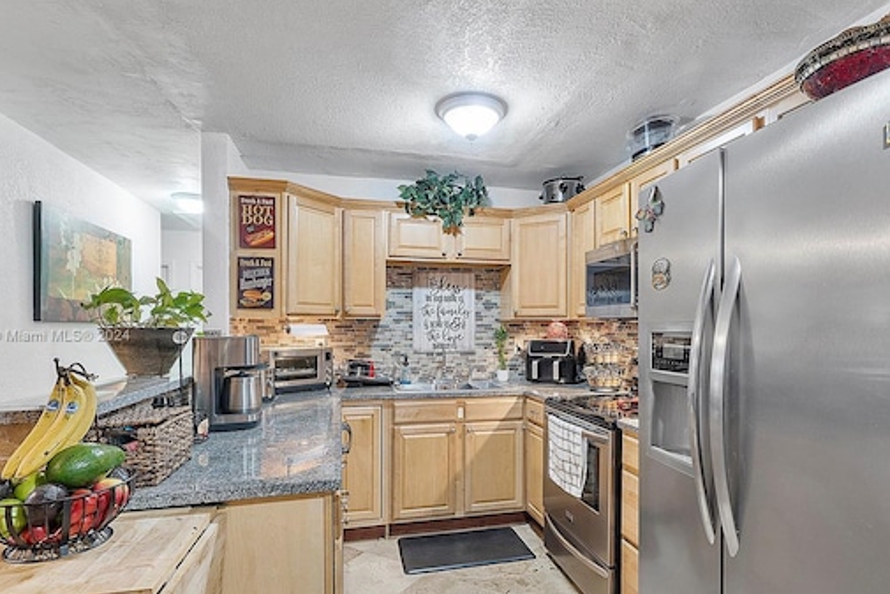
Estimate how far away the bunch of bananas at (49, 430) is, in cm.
111.8
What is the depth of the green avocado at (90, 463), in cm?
105.7
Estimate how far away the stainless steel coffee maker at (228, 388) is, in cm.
197.9
